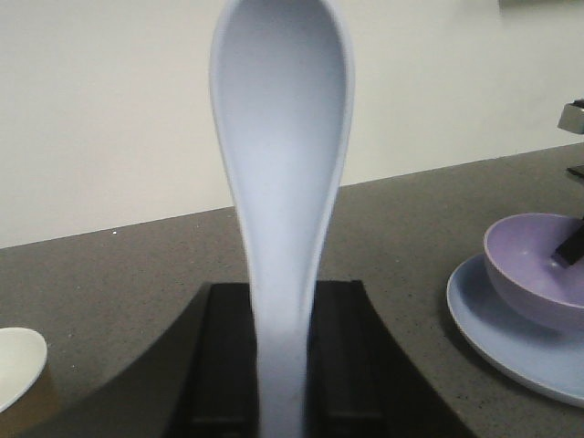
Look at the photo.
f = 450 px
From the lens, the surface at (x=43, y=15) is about 23.7 inches away.
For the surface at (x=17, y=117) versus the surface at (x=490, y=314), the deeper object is the surface at (x=17, y=117).
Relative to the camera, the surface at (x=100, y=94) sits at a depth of 25.8 inches.
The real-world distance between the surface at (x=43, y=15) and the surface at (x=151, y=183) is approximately 10.6 inches.
